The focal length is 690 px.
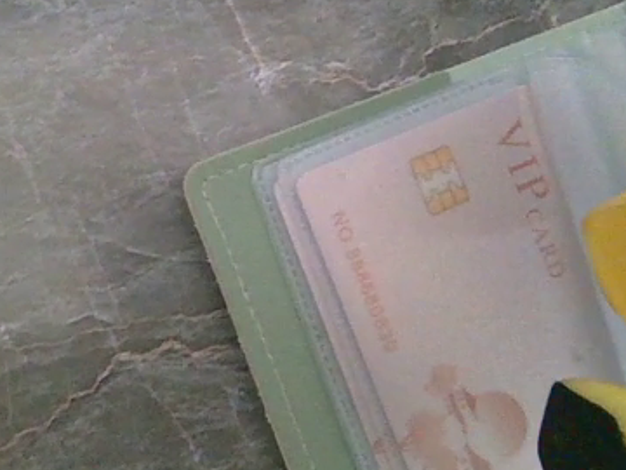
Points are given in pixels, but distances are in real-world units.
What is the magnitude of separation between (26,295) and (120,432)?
0.032 metres

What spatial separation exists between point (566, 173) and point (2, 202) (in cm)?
11.0

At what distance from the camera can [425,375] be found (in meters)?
0.135

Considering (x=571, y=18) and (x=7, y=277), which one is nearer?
(x=7, y=277)

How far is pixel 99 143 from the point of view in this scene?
12.8cm

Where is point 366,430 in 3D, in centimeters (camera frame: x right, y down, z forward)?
(1.0, 3.7, 13.8)

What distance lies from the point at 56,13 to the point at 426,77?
0.075 m

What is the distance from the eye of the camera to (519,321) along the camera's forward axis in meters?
0.139

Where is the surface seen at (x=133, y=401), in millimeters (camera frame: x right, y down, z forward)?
(-34, 32, 130)

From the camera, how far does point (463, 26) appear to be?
14.5 centimetres

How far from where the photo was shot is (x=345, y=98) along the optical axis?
140 mm

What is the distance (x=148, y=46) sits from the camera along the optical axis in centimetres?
13.0

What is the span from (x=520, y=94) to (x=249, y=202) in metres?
0.058

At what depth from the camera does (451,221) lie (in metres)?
0.135

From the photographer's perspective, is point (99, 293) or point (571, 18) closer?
point (99, 293)

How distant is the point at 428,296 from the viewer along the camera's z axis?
13.4cm

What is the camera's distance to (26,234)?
125 mm

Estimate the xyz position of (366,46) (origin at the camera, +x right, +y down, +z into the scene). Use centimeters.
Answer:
(1.1, -3.9, 14.1)

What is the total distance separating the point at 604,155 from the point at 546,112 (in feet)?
0.048
